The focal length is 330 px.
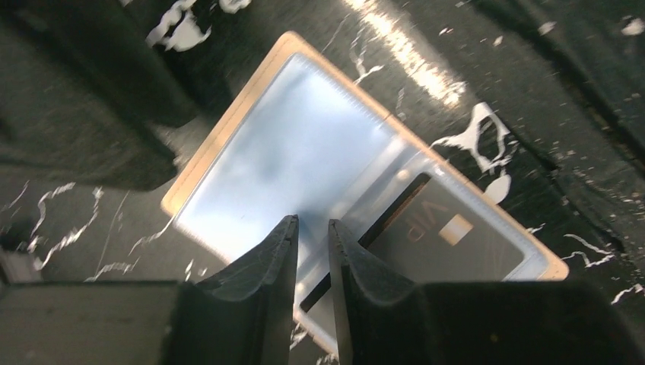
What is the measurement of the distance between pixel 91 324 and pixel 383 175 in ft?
0.394

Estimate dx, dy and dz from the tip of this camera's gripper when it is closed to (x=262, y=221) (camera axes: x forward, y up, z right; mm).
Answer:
(3, 1, -23)

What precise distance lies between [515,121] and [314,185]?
0.303 feet

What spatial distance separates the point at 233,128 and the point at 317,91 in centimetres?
4.2

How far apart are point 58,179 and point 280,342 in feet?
0.243

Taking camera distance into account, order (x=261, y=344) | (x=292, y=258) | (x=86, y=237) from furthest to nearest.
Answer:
(x=86, y=237), (x=292, y=258), (x=261, y=344)

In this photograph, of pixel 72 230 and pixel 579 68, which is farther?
pixel 72 230

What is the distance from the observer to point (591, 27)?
128 millimetres

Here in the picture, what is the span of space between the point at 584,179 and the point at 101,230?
24.1 centimetres

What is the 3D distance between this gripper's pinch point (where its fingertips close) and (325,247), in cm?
1.2

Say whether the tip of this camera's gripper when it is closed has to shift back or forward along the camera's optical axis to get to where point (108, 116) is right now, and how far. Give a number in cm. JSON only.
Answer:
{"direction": "back", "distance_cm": 7.1}

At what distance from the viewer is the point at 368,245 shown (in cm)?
14.3

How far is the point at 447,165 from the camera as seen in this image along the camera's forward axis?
0.140 m

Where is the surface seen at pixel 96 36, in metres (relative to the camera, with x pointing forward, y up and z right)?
(0.119, 0.055, -0.080)

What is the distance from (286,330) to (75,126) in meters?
0.087

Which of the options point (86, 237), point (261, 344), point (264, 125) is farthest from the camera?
point (86, 237)

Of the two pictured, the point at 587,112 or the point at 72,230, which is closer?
the point at 587,112

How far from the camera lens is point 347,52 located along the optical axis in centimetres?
14.4

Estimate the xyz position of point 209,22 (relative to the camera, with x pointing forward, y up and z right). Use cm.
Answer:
(15.3, 7.7, -5.0)

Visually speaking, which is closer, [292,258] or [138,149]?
[138,149]

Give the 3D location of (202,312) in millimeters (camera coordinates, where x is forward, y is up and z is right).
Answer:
(41, -16, -14)

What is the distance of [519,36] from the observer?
0.448ft

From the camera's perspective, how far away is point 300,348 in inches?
6.65

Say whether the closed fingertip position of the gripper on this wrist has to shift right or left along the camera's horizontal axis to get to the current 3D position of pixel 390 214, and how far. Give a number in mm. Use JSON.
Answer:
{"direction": "right", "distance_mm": 34}

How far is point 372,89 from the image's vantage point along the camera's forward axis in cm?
14.4

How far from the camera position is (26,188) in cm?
18.8

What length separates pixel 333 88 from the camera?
14.1 centimetres
